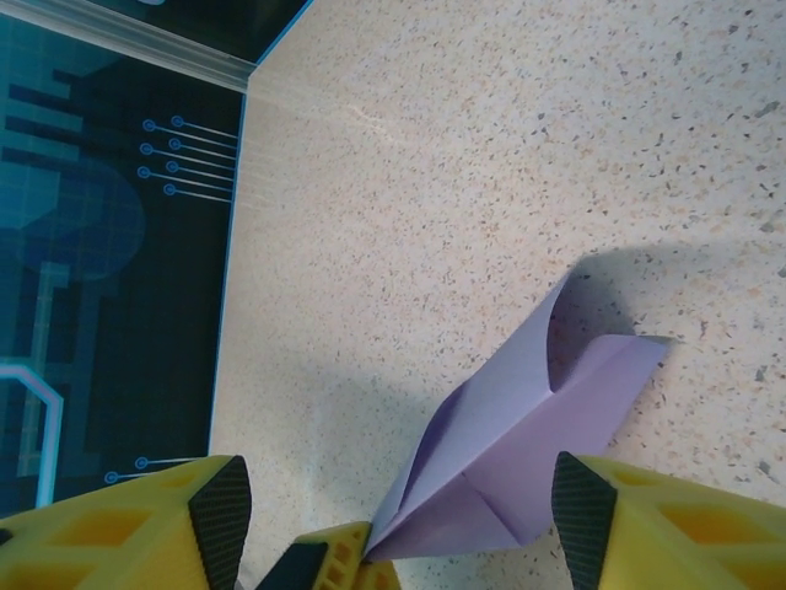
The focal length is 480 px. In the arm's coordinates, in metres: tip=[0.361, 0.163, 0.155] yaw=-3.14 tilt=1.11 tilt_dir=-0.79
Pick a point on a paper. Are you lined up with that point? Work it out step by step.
Paper: at (470, 492)
Where the gripper would land if it went straight down: (727, 443)
Offset right in the image ~ -0.111 m
Offset up in the image ~ -0.028 m
Image right, in the arm's axes = (cos(yaw), sin(yaw)) = (cos(-3.14), sin(-3.14)) = (-1.000, -0.002)
Image up, in the arm's axes = (-sin(yaw), cos(yaw)) = (0.002, -1.000)
Move = offset right * image right + offset up * image up = -0.111 * (-1.000, -0.002) + (-0.028) * (0.002, -1.000) = (0.111, 0.028) m
Target = tip + move = (0.361, 0.163) + (0.111, 0.028) = (0.472, 0.191) m
Distance to move = sqrt(0.111**2 + 0.028**2) = 0.114 m
Lined up (within 0.02 m)? 0.114 >= 0.02, so no
